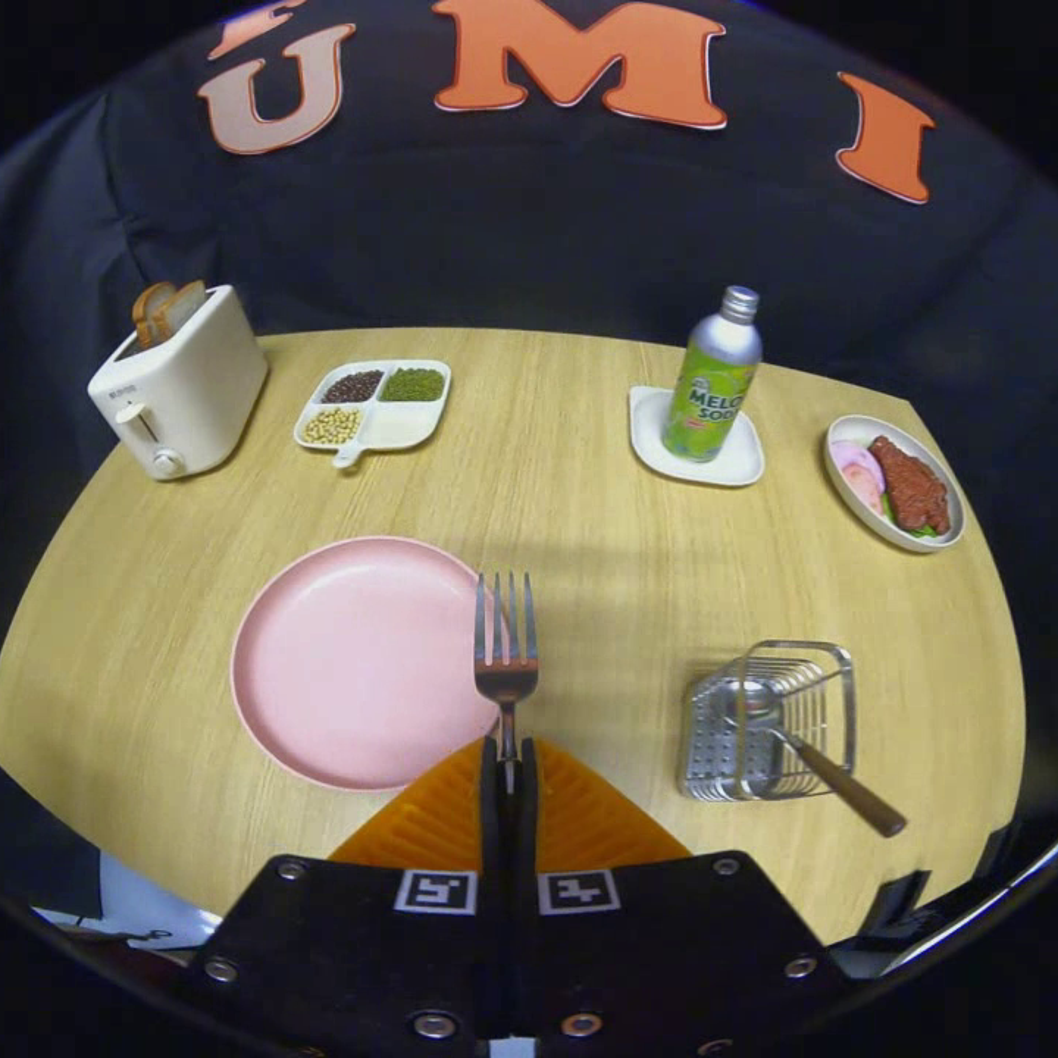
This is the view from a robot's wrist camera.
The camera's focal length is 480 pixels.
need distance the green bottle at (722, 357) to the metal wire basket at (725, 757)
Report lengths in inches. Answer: 13.0
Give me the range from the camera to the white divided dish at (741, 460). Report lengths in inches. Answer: 17.1
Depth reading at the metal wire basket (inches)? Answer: 10.0
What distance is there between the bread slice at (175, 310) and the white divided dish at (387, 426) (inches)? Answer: 10.9
